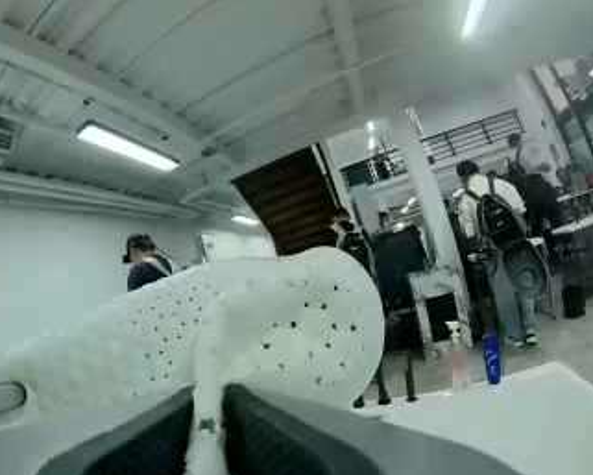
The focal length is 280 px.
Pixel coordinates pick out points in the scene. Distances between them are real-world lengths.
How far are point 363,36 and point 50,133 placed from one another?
9.691ft

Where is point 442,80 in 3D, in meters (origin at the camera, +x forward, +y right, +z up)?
(3.056, 1.774, 1.809)

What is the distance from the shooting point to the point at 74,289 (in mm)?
2455

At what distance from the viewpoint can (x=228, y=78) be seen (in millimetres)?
2265

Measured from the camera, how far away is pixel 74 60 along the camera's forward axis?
4.391ft

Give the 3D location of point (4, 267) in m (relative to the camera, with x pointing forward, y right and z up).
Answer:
(1.736, -2.749, -0.251)

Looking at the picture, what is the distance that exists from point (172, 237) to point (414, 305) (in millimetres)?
3687

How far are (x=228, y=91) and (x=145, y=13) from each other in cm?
114.2

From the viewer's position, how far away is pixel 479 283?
9.749 ft

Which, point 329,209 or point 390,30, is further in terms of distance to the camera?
point 329,209

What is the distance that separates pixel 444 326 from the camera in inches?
98.64

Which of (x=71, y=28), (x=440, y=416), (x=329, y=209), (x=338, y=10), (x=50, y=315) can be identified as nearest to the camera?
(x=440, y=416)

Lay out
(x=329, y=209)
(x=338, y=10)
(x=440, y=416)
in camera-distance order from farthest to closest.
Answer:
1. (x=329, y=209)
2. (x=338, y=10)
3. (x=440, y=416)

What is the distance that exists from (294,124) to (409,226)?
1807mm

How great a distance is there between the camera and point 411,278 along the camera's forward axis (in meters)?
2.647

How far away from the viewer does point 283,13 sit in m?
1.791

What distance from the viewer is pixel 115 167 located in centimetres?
282.0

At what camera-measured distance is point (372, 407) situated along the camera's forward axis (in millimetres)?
998

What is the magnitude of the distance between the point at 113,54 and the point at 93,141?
0.698 metres

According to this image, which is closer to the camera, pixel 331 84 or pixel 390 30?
pixel 390 30

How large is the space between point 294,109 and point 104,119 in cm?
205.4

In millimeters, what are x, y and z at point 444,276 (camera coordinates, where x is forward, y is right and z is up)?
(2570, 1381, -339)

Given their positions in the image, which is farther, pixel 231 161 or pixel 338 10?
pixel 231 161
